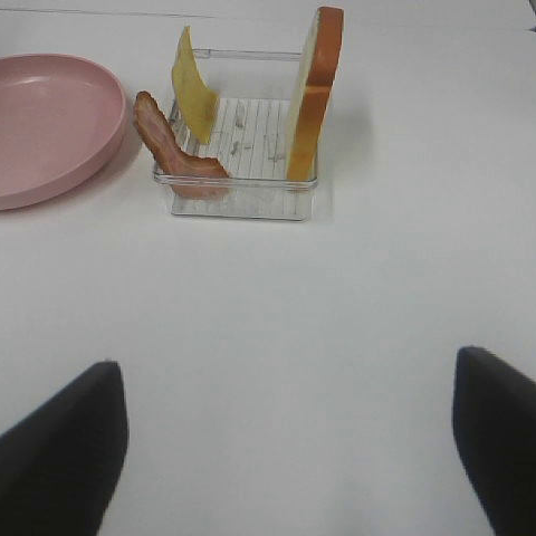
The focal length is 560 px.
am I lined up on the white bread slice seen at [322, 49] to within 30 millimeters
No

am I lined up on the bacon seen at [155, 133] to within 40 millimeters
No

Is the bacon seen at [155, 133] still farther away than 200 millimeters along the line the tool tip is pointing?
Yes

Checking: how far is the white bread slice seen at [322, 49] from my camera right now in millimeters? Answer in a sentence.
Its depth is about 408 millimeters.

